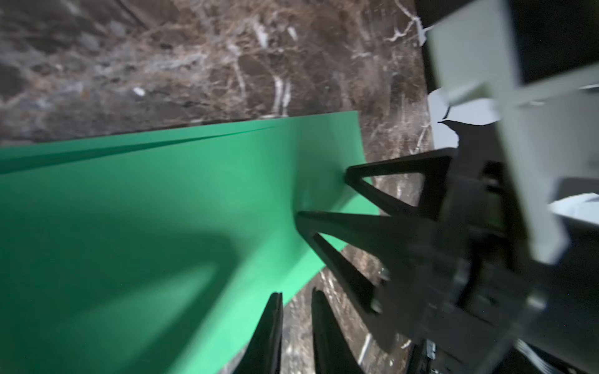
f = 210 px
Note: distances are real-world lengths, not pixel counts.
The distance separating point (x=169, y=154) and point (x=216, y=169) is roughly two centimetres.
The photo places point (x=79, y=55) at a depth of seven centimetres.
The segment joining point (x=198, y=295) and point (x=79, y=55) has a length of ten centimetres.
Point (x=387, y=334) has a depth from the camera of ten centimetres.
